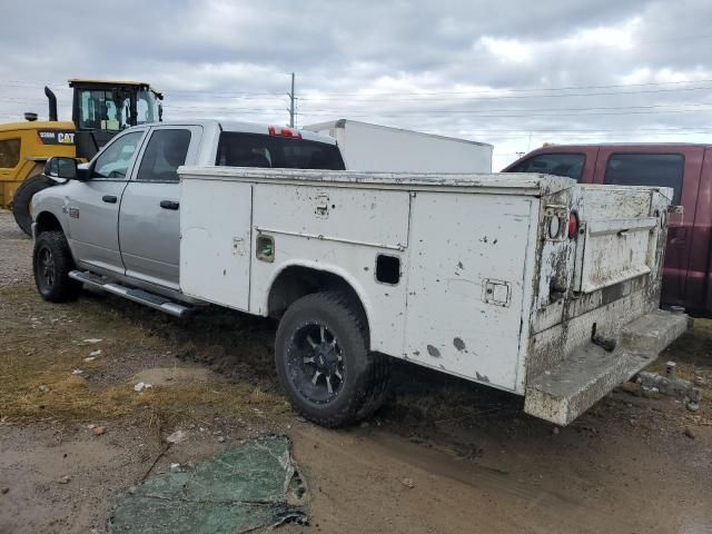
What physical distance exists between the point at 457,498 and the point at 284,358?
151 cm

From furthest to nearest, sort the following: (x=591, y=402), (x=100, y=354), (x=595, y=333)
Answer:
(x=100, y=354) → (x=595, y=333) → (x=591, y=402)

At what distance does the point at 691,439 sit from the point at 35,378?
15.2ft

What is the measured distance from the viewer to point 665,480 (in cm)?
347

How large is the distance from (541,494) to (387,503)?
2.75 feet

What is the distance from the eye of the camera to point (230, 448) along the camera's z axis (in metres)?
3.60

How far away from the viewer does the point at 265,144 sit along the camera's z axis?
5316mm

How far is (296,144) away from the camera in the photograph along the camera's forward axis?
5.56m

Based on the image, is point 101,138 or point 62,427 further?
point 101,138

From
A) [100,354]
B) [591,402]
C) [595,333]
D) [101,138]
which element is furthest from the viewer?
[101,138]

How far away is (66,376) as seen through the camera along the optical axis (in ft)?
15.3

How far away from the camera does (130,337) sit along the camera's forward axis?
228 inches

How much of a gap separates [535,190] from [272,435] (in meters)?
2.19

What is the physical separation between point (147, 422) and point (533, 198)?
9.05 feet

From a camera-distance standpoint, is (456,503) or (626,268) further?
(626,268)

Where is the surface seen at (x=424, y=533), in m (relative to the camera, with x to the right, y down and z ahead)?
(0.32, 1.24, 2.86)

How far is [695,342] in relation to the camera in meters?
6.36

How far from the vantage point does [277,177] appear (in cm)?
392

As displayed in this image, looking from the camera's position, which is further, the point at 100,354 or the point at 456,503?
the point at 100,354

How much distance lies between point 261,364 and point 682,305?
384 cm

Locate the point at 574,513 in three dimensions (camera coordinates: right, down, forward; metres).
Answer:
(1.10, 1.24, 3.09)

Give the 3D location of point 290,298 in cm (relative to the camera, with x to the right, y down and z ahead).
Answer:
(-45, 22, 423)

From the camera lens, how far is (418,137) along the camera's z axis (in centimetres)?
1869
